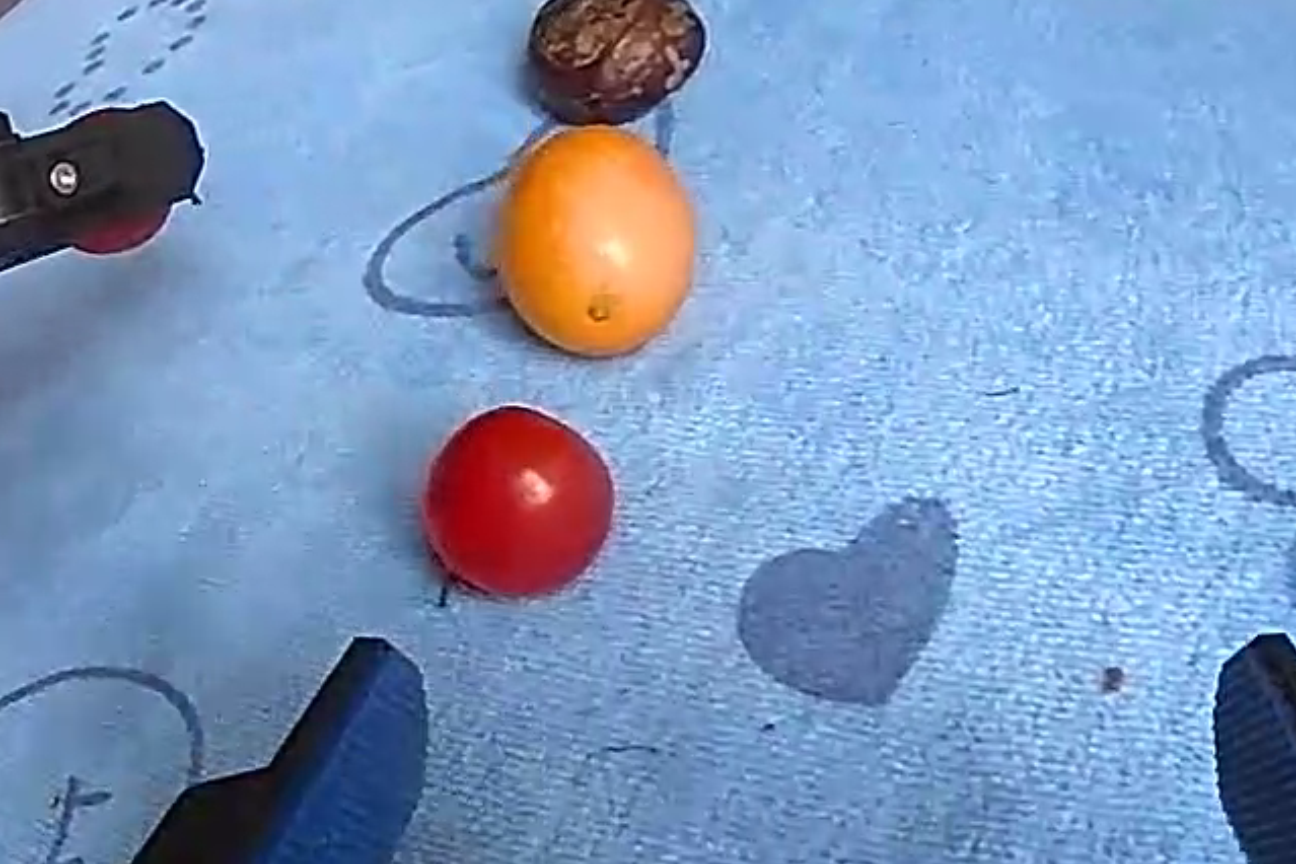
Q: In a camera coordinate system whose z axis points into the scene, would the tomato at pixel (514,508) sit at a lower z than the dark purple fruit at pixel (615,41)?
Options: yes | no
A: yes
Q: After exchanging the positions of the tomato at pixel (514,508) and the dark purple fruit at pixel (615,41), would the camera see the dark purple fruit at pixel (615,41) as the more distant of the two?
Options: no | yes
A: no
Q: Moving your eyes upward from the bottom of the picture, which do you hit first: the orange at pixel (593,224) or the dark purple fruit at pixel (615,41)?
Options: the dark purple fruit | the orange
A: the orange
